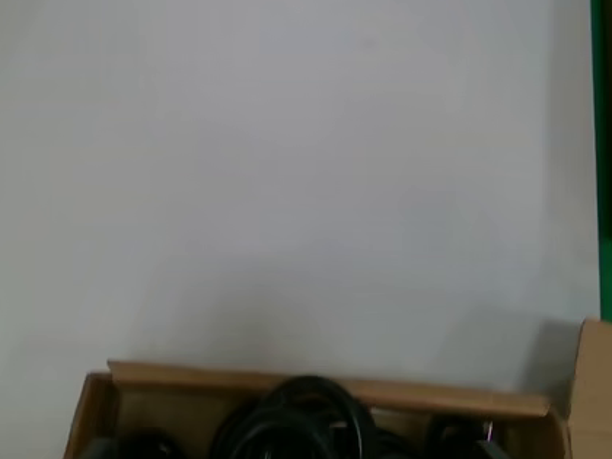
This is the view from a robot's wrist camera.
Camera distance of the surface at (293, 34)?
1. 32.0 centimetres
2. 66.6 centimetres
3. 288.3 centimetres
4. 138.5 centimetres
1
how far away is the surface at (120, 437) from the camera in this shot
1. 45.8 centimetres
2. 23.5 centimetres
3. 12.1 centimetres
2
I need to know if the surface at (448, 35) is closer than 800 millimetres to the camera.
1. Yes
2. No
1
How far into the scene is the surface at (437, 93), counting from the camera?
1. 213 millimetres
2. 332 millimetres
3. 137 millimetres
2
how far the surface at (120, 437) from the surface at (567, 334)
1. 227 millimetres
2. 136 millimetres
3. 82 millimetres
1
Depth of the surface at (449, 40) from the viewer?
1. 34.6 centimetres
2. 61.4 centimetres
1
